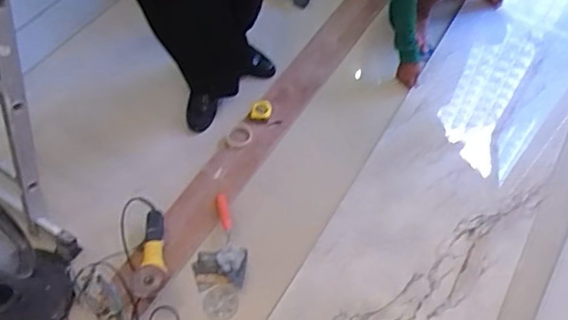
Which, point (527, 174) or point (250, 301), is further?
point (527, 174)

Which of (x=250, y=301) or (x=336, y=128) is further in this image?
(x=336, y=128)

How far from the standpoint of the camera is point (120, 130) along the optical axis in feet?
6.19

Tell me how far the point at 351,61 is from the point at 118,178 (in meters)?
0.94

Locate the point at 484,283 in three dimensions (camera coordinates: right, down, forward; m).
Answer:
(0.609, 0.375, 1.553)

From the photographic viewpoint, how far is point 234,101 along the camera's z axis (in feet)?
6.16

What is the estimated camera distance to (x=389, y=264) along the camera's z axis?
5.199 feet

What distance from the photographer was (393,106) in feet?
6.25

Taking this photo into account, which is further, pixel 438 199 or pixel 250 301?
pixel 438 199

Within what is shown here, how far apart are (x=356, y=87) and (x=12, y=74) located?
1.11m

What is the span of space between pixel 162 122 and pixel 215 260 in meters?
0.55

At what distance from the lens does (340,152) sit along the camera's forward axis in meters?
1.80

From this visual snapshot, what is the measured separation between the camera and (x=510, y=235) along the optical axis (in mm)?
1633

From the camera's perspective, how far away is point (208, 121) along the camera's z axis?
1883 mm

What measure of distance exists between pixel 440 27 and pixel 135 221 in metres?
1.37

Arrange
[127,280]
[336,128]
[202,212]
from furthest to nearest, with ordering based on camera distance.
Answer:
[336,128] → [202,212] → [127,280]

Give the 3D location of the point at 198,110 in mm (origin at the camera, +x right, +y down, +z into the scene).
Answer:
(-296, -170, 1868)

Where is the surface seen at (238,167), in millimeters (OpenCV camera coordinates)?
(-148, 25, 1769)

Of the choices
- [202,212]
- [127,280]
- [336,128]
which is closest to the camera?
[127,280]

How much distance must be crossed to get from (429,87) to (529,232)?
629 millimetres

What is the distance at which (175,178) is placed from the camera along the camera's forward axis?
6.198ft

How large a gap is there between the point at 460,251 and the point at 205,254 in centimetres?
79.0

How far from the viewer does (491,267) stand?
157.9 cm
